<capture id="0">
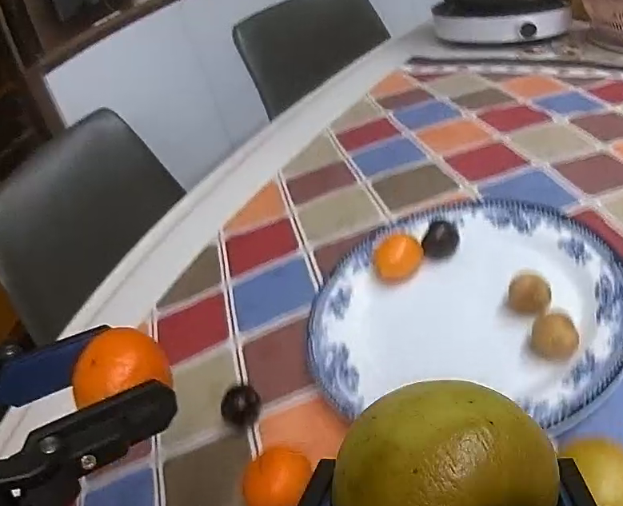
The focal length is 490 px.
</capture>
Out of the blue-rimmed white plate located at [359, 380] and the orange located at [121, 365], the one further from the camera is the blue-rimmed white plate.
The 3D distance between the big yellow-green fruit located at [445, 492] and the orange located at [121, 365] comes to 108 mm.
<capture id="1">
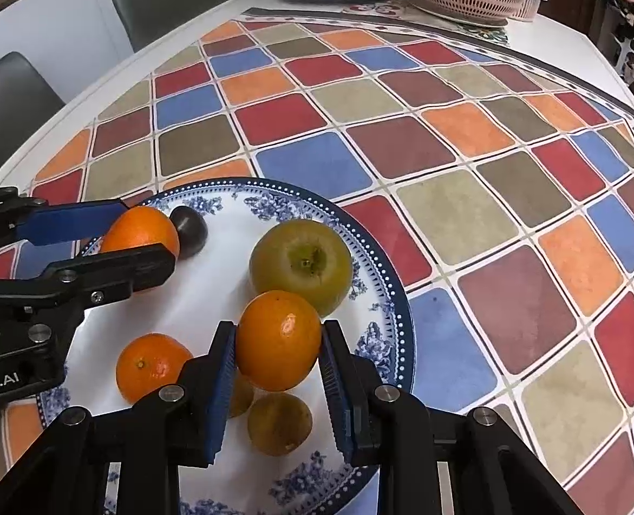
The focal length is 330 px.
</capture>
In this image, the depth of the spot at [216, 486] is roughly 122 mm.
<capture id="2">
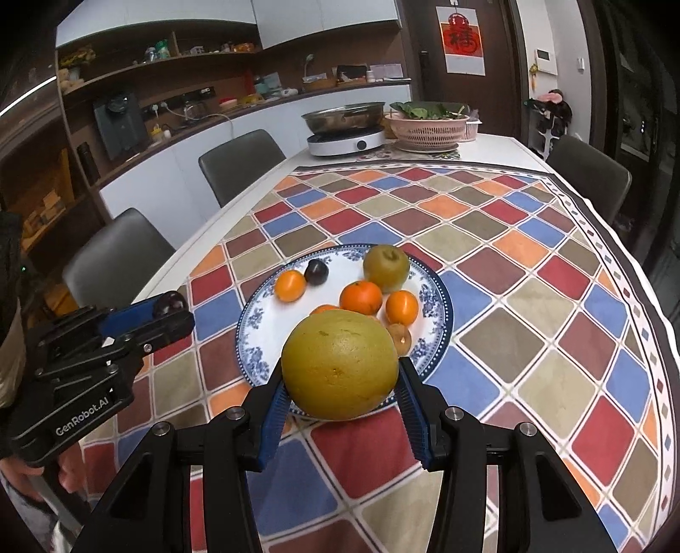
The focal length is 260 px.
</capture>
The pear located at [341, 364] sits 89 mm from the camera.
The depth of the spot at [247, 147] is 827 mm.
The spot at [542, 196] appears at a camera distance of 392 mm.
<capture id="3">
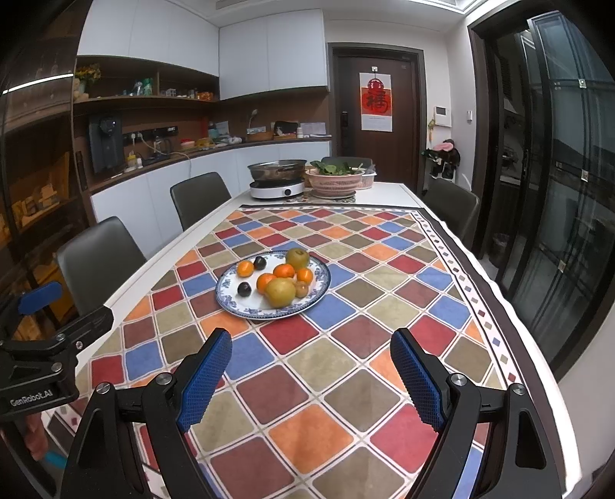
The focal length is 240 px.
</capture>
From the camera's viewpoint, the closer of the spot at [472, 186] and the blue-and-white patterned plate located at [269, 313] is the blue-and-white patterned plate located at [269, 313].
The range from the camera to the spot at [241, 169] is 2050 mm.
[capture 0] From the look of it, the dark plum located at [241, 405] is 292 mm from the camera.
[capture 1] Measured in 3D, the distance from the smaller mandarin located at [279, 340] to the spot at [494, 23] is 609 mm.
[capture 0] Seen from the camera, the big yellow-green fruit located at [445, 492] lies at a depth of 81 mm.
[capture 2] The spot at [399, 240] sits 346 mm from the camera.
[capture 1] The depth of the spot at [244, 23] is 439 mm.
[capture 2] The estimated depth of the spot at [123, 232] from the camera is 600 mm.
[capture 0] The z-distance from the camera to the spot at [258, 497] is 230 mm.
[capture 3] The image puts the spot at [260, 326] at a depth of 354 mm.
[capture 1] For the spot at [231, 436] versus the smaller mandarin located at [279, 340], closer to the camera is the smaller mandarin located at [279, 340].
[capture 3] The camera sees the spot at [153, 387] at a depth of 63 mm.
